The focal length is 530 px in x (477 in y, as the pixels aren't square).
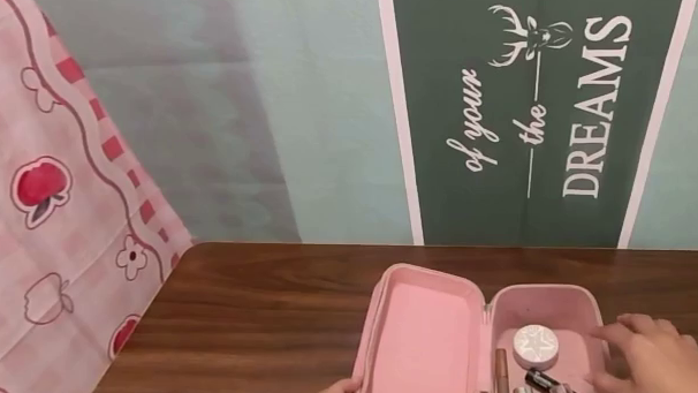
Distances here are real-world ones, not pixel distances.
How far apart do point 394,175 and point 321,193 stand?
0.367 feet

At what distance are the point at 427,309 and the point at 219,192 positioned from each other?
354 millimetres

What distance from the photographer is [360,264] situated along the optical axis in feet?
2.676

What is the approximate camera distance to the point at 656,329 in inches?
17.46

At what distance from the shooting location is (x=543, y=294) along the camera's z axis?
606mm

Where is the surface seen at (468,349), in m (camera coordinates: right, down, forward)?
(0.131, 0.188, 0.584)

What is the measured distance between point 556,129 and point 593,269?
24.9 centimetres

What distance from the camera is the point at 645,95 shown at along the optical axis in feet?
1.819

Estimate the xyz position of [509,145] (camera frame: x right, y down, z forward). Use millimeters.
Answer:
(201, -70, 647)

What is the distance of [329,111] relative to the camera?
662mm

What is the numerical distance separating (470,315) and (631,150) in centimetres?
30.5

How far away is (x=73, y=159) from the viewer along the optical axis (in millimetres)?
654

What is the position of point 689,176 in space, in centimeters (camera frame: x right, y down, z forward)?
(44.7, -2.6, 62.5)

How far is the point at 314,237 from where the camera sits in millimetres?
845

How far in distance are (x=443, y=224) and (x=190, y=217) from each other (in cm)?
36.6

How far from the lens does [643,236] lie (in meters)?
0.717

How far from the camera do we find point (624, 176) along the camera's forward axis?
646 millimetres

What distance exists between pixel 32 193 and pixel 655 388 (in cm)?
61.5
